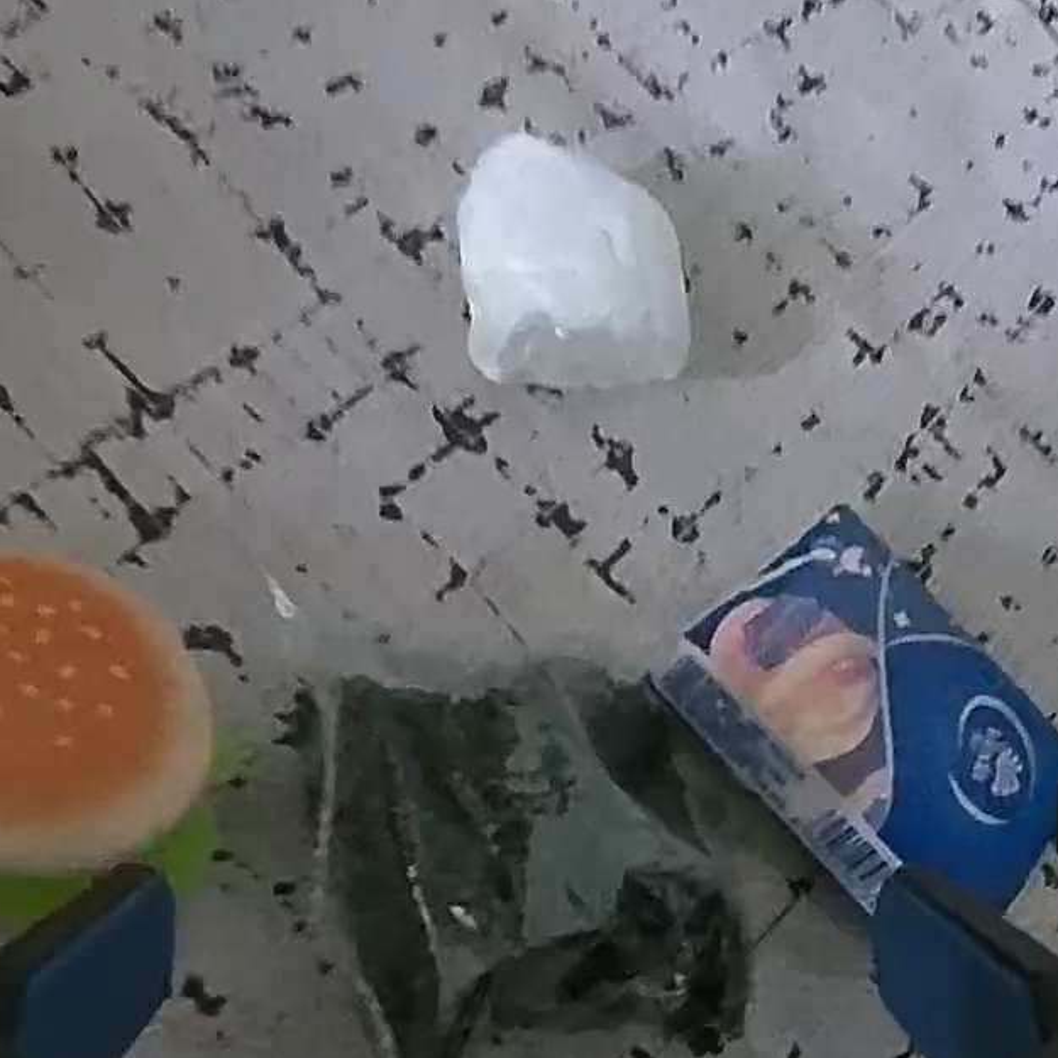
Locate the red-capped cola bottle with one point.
Not visible
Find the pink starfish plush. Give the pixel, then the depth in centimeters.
Pink starfish plush not found
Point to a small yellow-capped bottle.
No small yellow-capped bottle visible
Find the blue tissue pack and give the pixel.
<874, 708>
